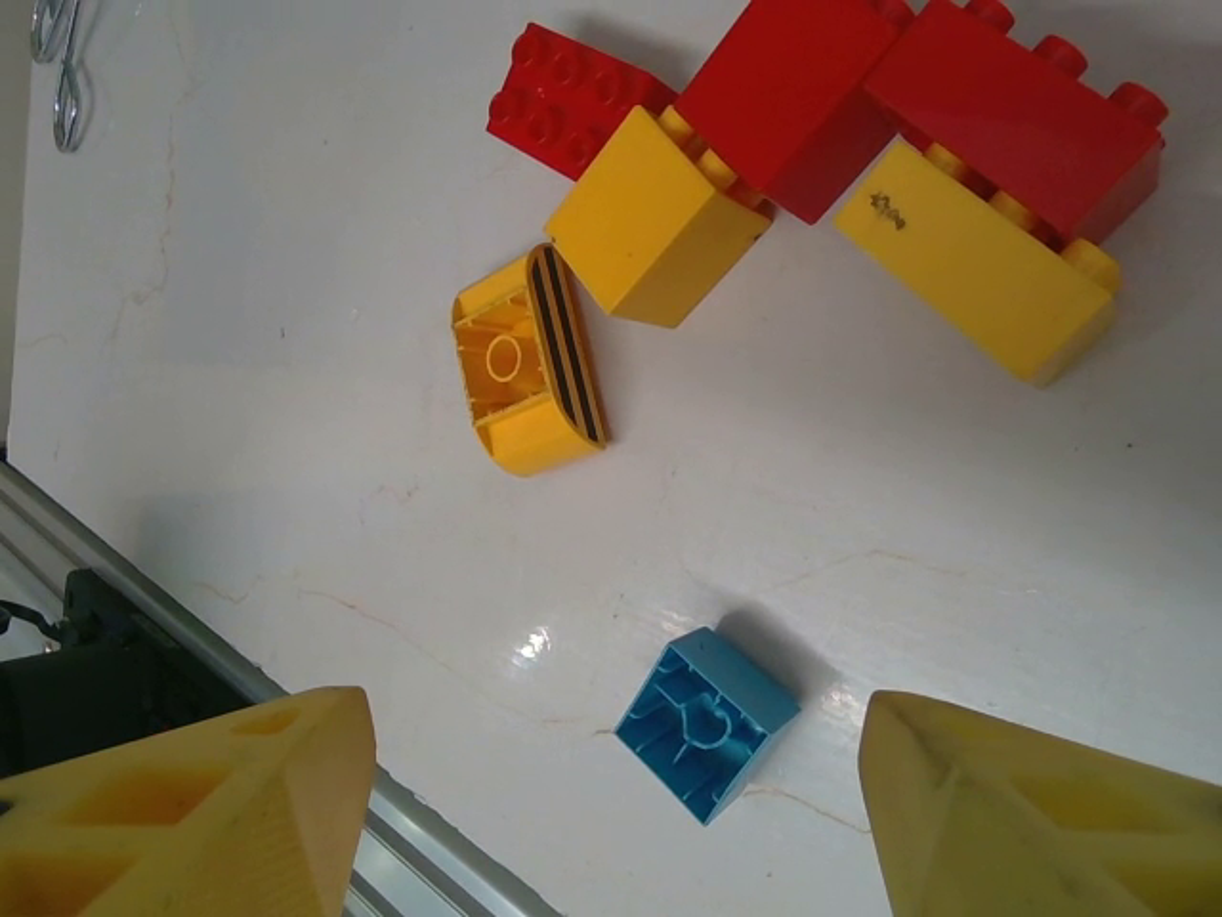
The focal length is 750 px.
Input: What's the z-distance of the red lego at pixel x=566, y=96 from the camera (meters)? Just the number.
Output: 0.200
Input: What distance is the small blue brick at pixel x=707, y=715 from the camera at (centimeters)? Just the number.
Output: 19.2
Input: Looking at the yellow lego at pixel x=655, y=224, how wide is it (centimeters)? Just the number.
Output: 4.2
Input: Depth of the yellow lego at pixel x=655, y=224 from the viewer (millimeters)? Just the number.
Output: 171
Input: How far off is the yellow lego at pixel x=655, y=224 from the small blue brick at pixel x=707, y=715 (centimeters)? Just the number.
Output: 12.2
